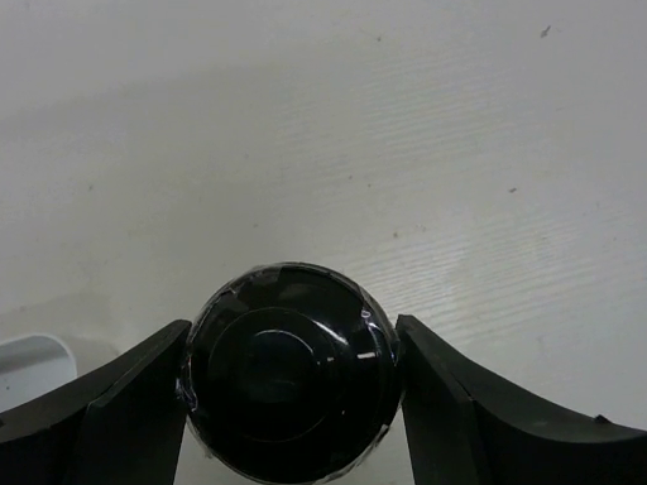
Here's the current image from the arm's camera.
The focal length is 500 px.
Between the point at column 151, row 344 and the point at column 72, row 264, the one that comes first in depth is the point at column 151, row 344.
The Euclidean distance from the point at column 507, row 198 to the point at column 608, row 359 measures 3.4in.
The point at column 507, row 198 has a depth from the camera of 9.7in.
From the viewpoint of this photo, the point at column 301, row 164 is 10.2in away.
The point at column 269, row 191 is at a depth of 10.1in.
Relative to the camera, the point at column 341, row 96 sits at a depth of 10.5in.
